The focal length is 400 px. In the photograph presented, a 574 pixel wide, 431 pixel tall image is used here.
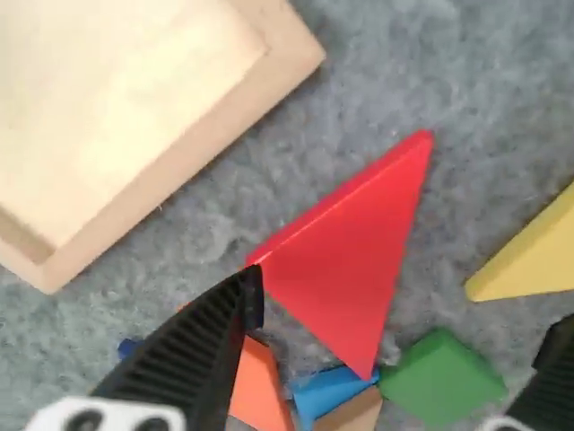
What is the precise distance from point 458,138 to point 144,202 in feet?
0.321

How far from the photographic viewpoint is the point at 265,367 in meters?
0.153

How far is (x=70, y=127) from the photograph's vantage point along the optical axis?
0.396ft

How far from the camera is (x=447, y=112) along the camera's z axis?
11.8 cm

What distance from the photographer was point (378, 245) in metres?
0.128

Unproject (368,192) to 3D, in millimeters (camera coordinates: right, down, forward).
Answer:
(21, -7, 119)

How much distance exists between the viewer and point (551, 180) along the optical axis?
12.6cm

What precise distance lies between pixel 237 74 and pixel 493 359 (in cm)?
14.3

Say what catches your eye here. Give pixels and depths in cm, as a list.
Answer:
- yellow triangle [529, 255]: 12.7 cm
- green square [440, 377]: 15.5 cm
- red triangle [350, 255]: 13.0 cm

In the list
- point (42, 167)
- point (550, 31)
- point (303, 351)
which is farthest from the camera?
point (303, 351)

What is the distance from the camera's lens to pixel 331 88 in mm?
115

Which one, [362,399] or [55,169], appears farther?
[362,399]

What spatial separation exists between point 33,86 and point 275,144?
71 millimetres

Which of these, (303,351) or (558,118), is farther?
(303,351)

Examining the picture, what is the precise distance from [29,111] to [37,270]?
5.4 cm

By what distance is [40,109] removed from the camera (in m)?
0.118

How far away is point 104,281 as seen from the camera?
15.1cm

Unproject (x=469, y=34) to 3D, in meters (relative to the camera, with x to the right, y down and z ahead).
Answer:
(0.046, -0.048, 0.108)
